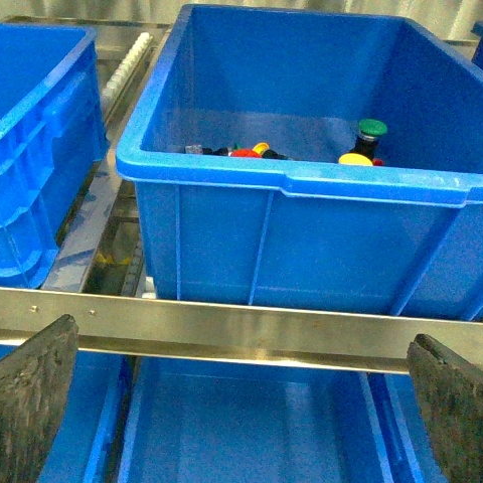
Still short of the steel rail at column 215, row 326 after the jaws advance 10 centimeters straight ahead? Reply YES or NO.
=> YES
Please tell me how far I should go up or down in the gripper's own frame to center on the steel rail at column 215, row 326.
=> down: 16.6 centimeters
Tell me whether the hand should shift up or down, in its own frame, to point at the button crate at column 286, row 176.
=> down
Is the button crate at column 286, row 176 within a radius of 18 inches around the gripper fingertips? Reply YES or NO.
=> YES
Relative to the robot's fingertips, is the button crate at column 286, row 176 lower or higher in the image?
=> higher
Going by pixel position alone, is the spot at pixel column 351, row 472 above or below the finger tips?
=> below
